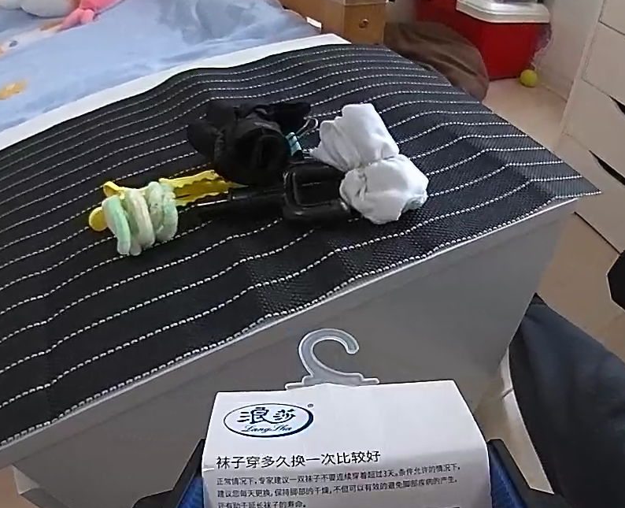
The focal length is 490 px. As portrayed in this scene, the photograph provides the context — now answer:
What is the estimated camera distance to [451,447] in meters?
0.097

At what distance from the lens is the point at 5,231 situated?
27.8cm

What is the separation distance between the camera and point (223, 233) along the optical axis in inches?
10.33

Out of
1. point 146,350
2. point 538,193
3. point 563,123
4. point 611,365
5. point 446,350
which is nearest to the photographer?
point 146,350

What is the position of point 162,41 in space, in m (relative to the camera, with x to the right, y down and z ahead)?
(-0.251, -0.360, 0.729)

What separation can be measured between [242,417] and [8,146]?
0.392m

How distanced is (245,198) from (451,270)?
123 mm

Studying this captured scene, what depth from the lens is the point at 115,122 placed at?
370mm

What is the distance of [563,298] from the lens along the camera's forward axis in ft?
2.834

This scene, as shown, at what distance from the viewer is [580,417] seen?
36.7 cm

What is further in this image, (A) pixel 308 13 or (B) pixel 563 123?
(B) pixel 563 123

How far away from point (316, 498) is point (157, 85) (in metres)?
0.413

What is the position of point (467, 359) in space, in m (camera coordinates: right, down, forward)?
(0.132, 0.088, 0.389)

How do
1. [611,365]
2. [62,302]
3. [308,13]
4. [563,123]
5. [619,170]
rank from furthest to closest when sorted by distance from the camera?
[563,123]
[619,170]
[308,13]
[611,365]
[62,302]

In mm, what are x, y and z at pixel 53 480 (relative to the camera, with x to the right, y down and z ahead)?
(-140, 112, 209)

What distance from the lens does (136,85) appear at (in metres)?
0.429

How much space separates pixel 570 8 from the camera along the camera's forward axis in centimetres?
136.4

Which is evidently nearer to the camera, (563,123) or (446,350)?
(446,350)

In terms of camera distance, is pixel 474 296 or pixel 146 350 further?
pixel 474 296

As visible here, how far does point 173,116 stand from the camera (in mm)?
367

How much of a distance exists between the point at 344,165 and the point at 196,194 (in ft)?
0.289

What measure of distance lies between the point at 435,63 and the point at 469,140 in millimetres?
1237

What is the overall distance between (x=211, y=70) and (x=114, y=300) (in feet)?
0.915
